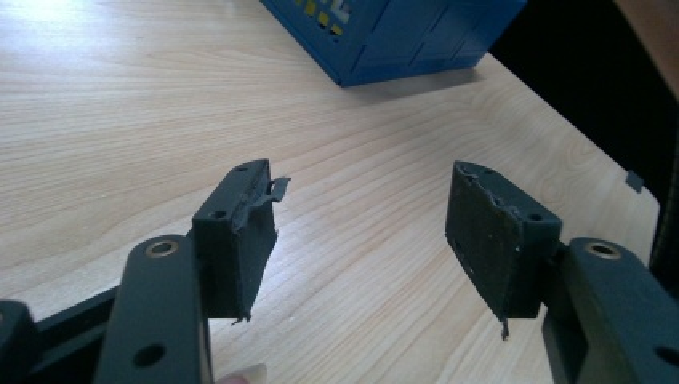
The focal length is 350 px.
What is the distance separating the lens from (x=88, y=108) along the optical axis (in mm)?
176

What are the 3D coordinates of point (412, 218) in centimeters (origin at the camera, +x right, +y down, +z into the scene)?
(4.7, 1.7, 22.6)

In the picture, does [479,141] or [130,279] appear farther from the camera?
[479,141]

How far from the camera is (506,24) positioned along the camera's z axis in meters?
0.404

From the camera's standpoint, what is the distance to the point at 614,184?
15.84 inches

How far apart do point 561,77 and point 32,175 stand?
66.3cm

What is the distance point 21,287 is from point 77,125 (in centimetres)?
8.2

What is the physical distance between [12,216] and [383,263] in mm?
166

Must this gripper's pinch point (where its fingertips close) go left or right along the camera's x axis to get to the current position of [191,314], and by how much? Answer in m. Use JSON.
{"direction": "left", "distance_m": 0.034}

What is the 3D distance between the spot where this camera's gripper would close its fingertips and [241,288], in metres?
0.049

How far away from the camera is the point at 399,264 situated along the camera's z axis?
198 mm

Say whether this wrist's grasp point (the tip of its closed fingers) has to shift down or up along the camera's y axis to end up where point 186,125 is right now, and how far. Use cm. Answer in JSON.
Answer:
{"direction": "up", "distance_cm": 4.5}

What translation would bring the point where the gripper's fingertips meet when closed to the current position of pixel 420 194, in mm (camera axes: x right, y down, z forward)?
(47, -6, 131)

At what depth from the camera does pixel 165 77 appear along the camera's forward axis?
21.1 centimetres

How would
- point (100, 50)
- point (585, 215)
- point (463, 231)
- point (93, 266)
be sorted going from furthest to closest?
1. point (585, 215)
2. point (100, 50)
3. point (93, 266)
4. point (463, 231)

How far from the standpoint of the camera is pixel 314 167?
0.218m

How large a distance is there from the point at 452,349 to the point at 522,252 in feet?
0.404

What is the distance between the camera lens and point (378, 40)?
266 mm

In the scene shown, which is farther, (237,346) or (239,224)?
(237,346)

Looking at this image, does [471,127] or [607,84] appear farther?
[607,84]

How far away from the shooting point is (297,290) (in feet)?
0.536

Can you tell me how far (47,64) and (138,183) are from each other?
0.291ft

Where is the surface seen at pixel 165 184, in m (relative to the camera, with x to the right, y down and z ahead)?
(-0.085, -0.004, 0.168)

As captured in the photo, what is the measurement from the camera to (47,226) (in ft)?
0.447

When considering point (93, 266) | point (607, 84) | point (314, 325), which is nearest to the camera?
point (93, 266)

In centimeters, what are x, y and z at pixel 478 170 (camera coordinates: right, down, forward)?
(3.9, -0.6, 9.8)

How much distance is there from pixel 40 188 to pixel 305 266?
0.118 meters
